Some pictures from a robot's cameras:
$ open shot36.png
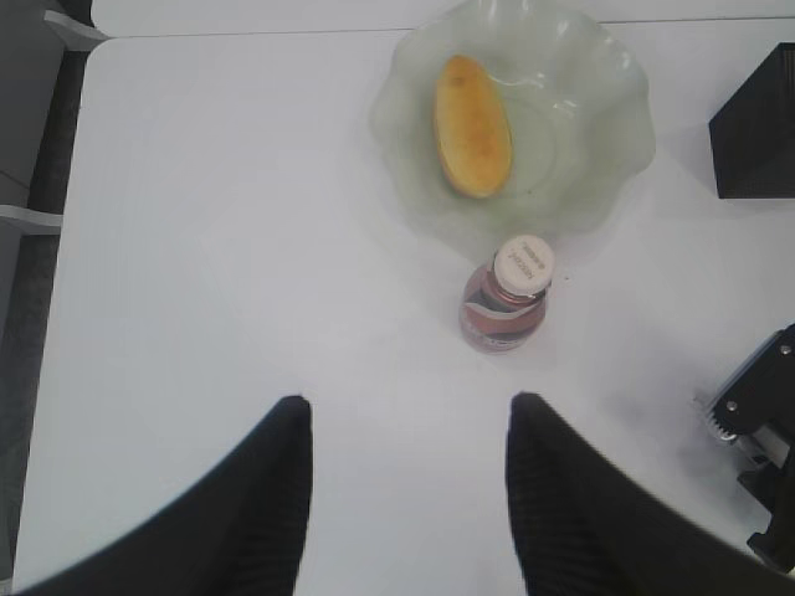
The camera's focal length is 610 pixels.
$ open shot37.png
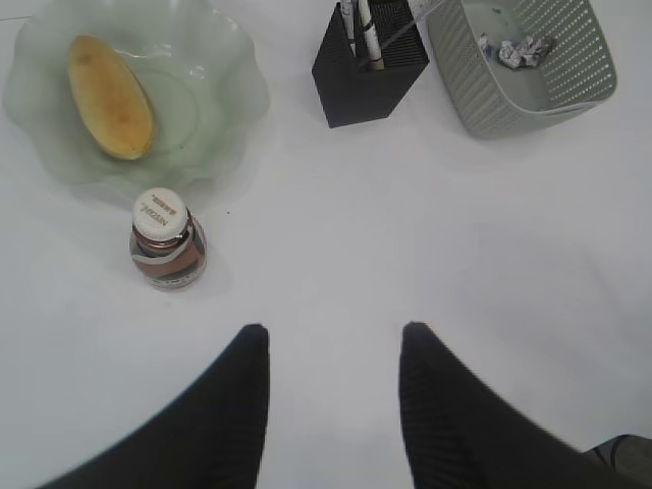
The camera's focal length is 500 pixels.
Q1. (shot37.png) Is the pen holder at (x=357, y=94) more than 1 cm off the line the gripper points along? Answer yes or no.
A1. yes

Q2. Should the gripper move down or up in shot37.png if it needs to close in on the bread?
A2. up

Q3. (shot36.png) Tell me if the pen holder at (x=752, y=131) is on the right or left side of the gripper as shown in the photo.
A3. right

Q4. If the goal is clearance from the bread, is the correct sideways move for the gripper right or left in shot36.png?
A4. left

